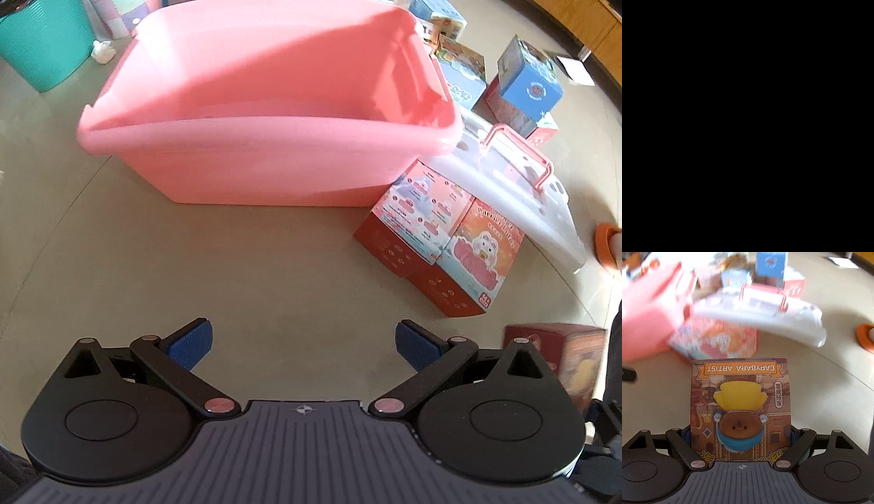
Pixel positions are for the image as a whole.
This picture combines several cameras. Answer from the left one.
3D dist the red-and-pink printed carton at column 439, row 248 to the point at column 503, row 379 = 182 millimetres
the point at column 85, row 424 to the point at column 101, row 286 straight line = 300 millimetres
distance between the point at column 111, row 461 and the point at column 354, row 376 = 261 millimetres
